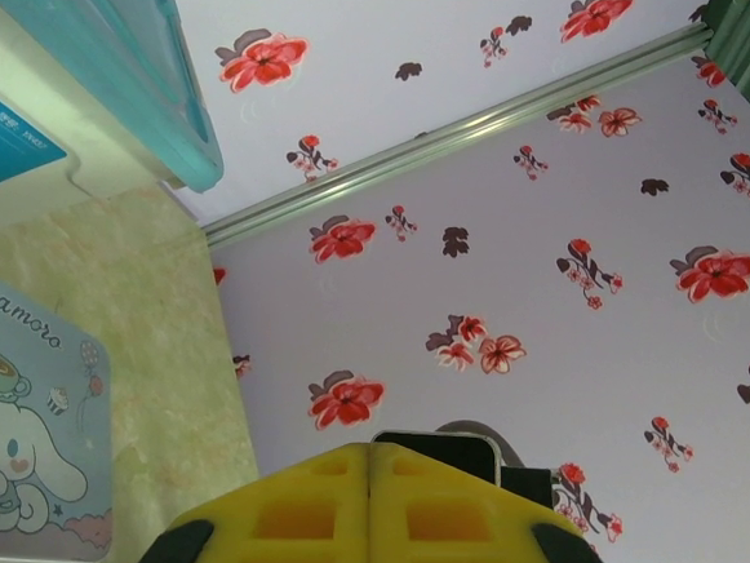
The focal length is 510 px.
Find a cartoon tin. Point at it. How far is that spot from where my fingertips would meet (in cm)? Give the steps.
Where the fingertips would meet: pixel (369, 438), depth ≈ 9.5 cm
Cartoon tin: pixel (16, 422), depth ≈ 23.1 cm
Forward = object depth - fingertip depth = 23.1 - 9.5 = 13.6 cm
Right of the fingertips ≈ -16.1 cm
Down from the fingertips ≈ 3.6 cm
Distance = √(forward² + right² + down²) = √(13.6² + (-16.1)² + 3.6²) = 21.4 cm
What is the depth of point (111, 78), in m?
0.226
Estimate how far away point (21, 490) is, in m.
0.221
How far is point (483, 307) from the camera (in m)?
0.791
